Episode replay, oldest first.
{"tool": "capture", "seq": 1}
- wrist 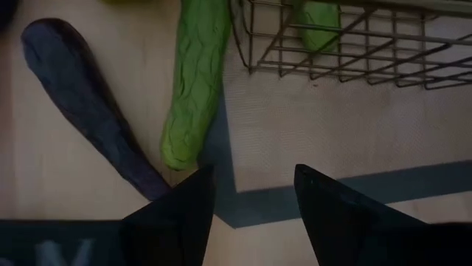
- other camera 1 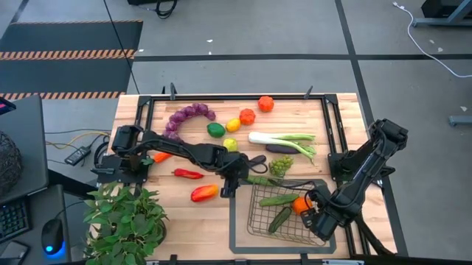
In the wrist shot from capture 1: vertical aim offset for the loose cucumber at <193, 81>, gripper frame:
Up by 3 centimetres.
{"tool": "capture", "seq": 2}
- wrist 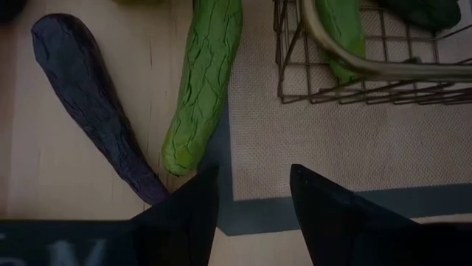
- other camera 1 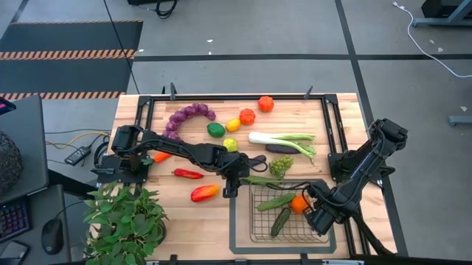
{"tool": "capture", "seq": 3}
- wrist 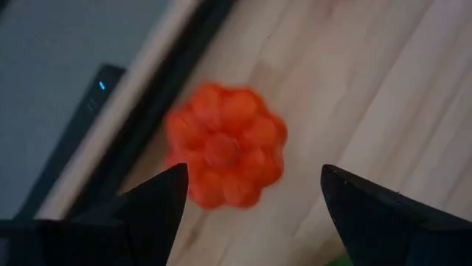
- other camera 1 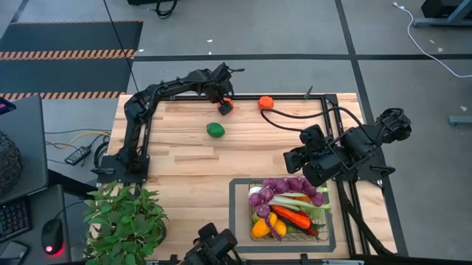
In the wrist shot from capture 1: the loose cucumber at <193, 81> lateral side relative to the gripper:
Left.
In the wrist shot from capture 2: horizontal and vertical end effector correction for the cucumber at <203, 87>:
Left by 3 centimetres; up by 3 centimetres.
